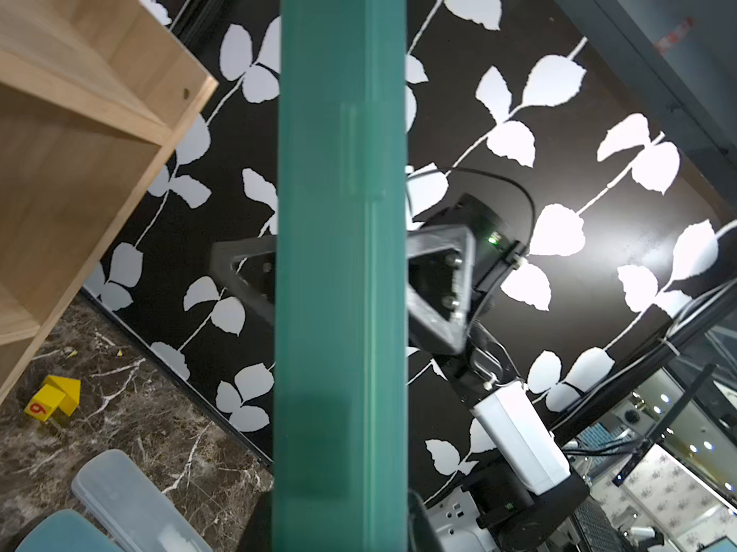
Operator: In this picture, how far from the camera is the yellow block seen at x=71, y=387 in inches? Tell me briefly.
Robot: In camera coordinates, the yellow block seen at x=71, y=387 has a depth of 21 in.
